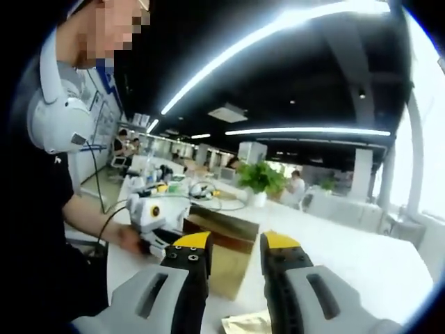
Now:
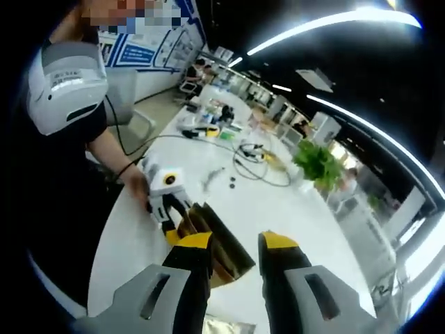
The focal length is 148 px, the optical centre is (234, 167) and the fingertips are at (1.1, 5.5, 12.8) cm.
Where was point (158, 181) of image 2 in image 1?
[146, 215]
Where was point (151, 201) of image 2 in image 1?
[145, 237]
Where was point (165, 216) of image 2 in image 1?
[164, 243]
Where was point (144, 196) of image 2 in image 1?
[136, 237]
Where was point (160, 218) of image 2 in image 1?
[161, 245]
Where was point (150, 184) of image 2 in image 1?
[140, 221]
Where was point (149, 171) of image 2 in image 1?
[135, 211]
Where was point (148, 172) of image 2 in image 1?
[134, 213]
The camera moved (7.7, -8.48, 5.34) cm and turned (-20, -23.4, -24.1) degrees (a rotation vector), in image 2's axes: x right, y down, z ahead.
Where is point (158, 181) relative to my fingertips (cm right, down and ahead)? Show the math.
Match in image 1: (146, 215)
Lens distortion: too large to triangulate
Estimated depth ≈ 25.2 cm
Right of the camera ≈ -14.3 cm
Down from the camera ≈ 2.8 cm
From the fingertips = (right, down, depth) - fingertips = (-14.3, 2.8, 25.2) - (1.1, 5.5, 12.8) = (-15.4, -2.7, 12.4) cm
Between the fingers? no
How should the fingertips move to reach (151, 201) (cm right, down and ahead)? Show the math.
Match in image 1: (145, 237)
Lens distortion: too large to triangulate
Estimated depth ≈ 25.4 cm
Right of the camera ≈ -16.4 cm
Down from the camera ≈ 6.8 cm
From the fingertips = (right, down, depth) - fingertips = (-16.4, 6.8, 25.4) - (1.1, 5.5, 12.8) = (-17.5, 1.3, 12.6) cm
Between the fingers? no
